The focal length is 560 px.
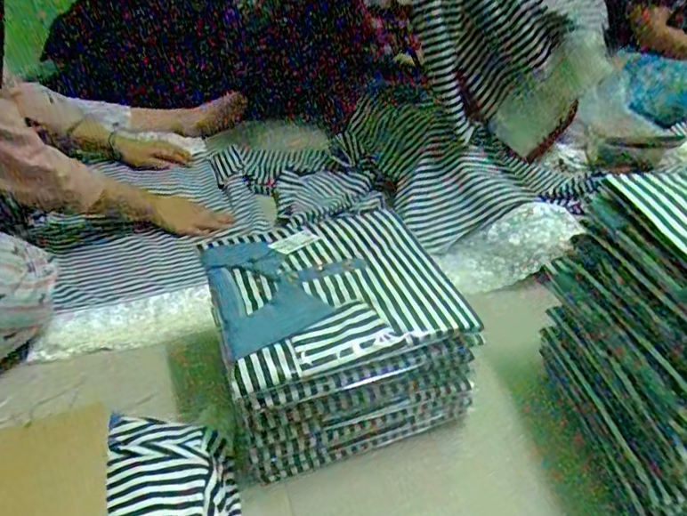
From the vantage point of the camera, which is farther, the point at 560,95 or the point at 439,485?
the point at 560,95

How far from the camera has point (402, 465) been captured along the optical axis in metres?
0.81

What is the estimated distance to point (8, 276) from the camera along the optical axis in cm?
72.2

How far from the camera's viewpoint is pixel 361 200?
1.13 meters

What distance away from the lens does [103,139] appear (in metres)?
1.20

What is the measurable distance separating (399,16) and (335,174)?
34.5cm

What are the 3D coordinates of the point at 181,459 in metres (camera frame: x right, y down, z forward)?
(-0.168, 0.209, 0.582)

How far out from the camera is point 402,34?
1.18m

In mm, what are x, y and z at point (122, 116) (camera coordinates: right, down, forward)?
(-485, -309, 1229)

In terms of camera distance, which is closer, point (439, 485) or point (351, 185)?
point (439, 485)

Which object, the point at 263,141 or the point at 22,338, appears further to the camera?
the point at 263,141

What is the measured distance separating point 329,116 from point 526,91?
478 millimetres

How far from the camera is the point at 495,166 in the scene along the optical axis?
3.675ft

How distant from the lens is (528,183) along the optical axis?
1165mm

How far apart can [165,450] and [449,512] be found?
443mm

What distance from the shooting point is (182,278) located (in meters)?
0.93

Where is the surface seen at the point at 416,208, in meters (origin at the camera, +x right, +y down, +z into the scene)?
(0.148, -0.100, 1.131)

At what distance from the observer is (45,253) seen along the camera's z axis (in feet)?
2.94

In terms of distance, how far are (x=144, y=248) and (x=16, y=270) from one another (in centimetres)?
29.7

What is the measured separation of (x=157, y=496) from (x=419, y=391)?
11.94 inches

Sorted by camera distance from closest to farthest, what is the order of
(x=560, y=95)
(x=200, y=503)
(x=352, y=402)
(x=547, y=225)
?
(x=200, y=503) < (x=352, y=402) < (x=547, y=225) < (x=560, y=95)

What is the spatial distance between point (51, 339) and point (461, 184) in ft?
2.56

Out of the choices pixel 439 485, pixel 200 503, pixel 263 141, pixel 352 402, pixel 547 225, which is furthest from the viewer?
pixel 263 141
